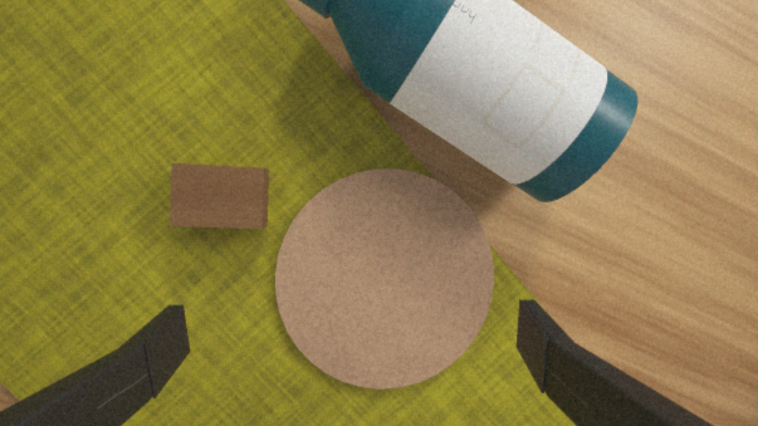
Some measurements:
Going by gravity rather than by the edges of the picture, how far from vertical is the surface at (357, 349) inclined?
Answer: ~90°.
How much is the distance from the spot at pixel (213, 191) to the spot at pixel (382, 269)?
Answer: ~8.2cm.
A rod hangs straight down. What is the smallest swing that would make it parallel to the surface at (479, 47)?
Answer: ~82°.
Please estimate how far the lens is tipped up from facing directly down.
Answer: ~8°.
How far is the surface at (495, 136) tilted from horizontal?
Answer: ~53°.
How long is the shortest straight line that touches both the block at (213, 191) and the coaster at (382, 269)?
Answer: ~0.9cm.
